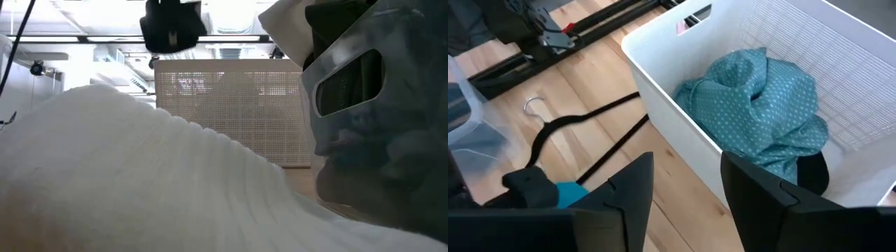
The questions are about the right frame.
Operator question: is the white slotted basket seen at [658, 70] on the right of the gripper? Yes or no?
no
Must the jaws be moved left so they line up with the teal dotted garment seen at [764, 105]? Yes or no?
no
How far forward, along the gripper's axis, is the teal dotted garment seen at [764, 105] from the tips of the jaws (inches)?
Around 7 in to go.
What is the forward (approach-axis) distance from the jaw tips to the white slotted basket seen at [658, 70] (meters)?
That'd be 0.32 m.
